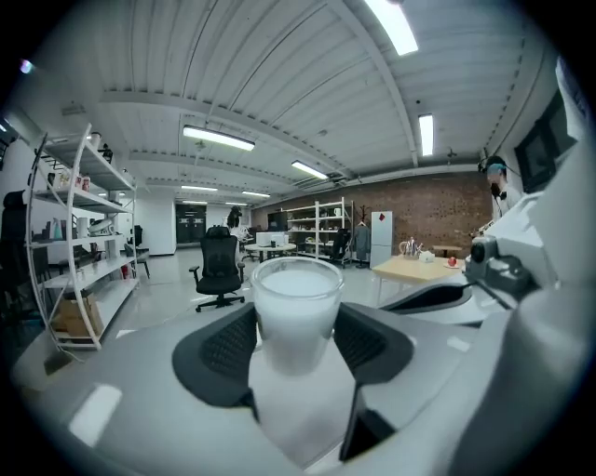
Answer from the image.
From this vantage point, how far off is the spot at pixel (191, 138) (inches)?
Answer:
61 inches.
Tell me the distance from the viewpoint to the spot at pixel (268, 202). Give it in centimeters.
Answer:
436 centimeters.
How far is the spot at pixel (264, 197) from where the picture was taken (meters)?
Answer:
4.42 meters.
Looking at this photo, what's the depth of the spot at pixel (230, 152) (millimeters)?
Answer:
2135 millimeters.
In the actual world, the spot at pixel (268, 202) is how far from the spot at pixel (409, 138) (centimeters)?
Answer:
386 centimeters.
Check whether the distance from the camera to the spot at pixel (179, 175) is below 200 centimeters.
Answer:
No.
